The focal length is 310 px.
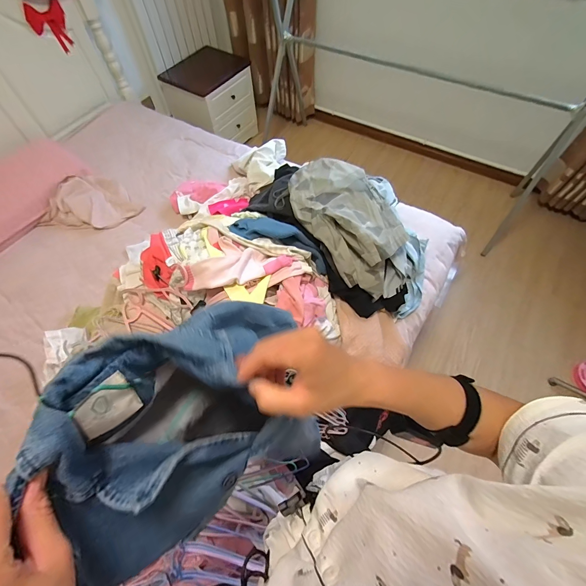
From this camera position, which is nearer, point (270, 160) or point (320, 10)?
point (270, 160)

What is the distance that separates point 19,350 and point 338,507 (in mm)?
1266

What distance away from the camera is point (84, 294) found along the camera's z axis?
47.39 inches

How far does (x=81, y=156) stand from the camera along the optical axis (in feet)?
5.145

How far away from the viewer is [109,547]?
0.292m

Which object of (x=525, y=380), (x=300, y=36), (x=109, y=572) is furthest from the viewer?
(x=300, y=36)

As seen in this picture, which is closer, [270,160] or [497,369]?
[270,160]

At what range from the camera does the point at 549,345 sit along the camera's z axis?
1567 mm

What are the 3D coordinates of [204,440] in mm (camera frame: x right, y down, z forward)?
(-94, 157, 334)

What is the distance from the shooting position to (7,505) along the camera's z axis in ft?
0.688

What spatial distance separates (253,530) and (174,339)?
0.736 meters

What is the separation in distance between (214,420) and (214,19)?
8.647 ft

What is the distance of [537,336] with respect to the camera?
5.137 feet

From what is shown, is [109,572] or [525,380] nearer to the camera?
[109,572]

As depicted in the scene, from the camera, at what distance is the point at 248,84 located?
2032 millimetres

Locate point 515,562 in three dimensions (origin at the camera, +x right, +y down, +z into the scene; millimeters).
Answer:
(147, 178, 207)

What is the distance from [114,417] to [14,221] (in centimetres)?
150.7

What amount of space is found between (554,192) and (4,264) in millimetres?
2921

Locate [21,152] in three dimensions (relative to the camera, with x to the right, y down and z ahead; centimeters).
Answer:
(-130.4, -67.3, 150.1)

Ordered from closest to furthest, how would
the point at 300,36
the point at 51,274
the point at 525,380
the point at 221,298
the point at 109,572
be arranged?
1. the point at 109,572
2. the point at 221,298
3. the point at 51,274
4. the point at 525,380
5. the point at 300,36

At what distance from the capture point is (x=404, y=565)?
250mm

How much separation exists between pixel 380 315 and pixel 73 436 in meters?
0.918

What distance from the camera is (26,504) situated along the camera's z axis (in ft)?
0.729
